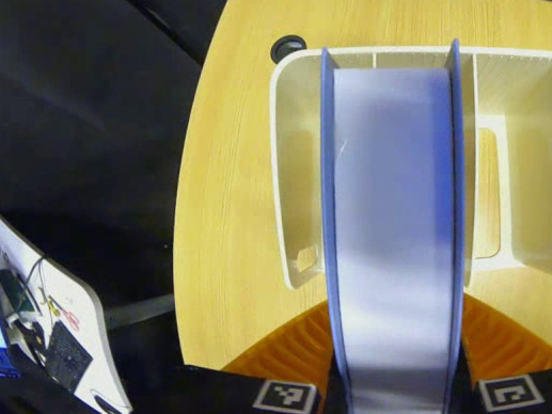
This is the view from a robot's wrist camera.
Of pixel <150, 157> and pixel <295, 350>, the shallower in depth is pixel <295, 350>.
The 3D distance between pixel <395, 43> and pixel <158, 223> comes to eight hundred sixty-eight millimetres.
The camera is separated from pixel <539, 25> by three hundred seven millimetres.
The photo places pixel <236, 141> at a depth of four hundred fifty millimetres.
Between pixel <158, 223> and pixel <395, 43>, the more distant from the lens is pixel <158, 223>.
